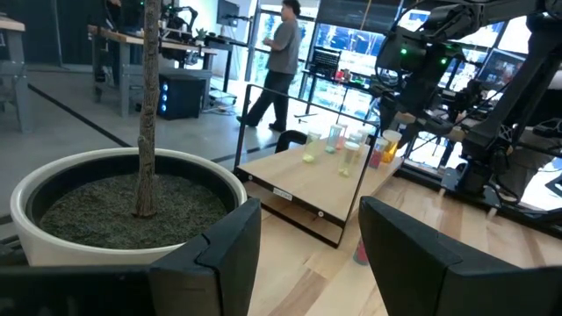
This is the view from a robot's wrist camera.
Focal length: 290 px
Operator: To bring the potted plant @ (x=100, y=215) into line with the stationary gripper, toward which side of the picture should it be moved?
Robot: right
Operator: With the round white plant pot @ (x=49, y=251) held fixed, is a leftward move what the gripper needs to line up with it?
Robot: yes
